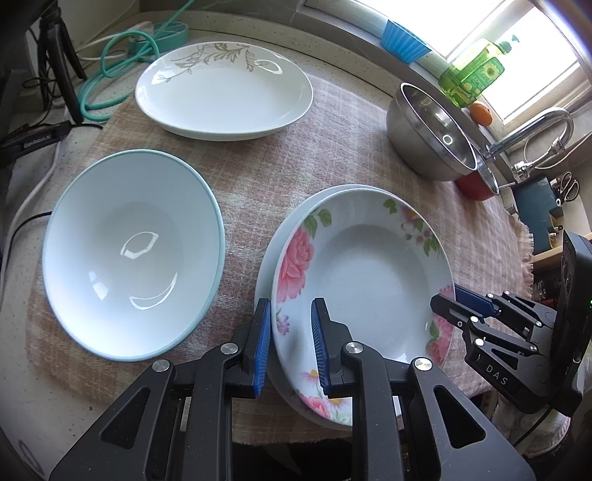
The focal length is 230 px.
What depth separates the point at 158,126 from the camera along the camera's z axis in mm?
163

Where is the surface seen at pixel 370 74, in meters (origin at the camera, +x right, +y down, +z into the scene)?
(0.159, -0.350, 0.347)

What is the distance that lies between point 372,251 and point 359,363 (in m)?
0.126

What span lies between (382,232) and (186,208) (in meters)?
0.151

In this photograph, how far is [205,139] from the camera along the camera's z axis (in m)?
0.153

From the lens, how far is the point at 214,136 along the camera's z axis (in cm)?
14.9

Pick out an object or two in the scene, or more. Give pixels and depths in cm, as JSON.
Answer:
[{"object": "pale blue bowl", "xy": [133, 255], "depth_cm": 11.7}, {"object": "leaf-patterned oval dish", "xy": [221, 93], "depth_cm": 19.6}]

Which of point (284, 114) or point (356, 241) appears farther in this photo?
point (284, 114)

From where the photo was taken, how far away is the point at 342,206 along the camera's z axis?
160mm

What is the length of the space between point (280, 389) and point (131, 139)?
231 millimetres

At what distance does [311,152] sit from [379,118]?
16.1 cm

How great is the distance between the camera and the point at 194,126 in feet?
0.571

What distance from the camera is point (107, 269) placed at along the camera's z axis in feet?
0.340

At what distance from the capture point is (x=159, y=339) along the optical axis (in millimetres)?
85

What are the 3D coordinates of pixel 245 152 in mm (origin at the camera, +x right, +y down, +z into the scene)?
(-41, -82, 184)

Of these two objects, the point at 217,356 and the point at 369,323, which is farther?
the point at 369,323

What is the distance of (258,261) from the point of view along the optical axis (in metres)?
0.165

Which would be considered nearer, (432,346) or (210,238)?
(210,238)
